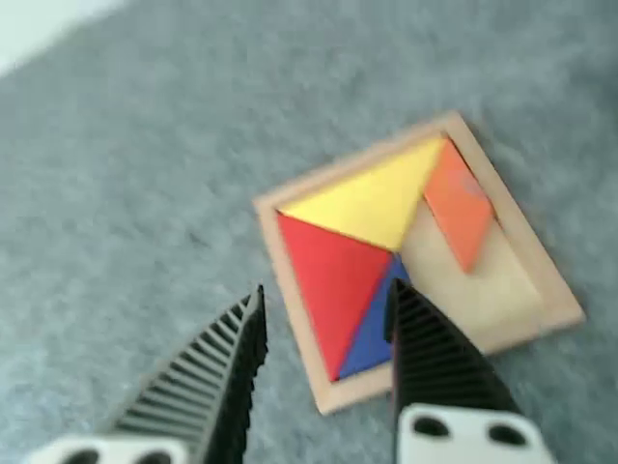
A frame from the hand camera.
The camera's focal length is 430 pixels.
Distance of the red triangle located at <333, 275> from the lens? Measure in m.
0.216 metres.

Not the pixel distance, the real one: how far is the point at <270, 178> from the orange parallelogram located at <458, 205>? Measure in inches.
4.3 inches.

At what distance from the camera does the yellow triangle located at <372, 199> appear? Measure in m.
0.228 metres.

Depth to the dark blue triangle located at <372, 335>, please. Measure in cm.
20.3 centimetres.

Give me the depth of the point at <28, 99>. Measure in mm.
361 millimetres.

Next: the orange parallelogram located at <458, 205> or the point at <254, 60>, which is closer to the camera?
The orange parallelogram located at <458, 205>.

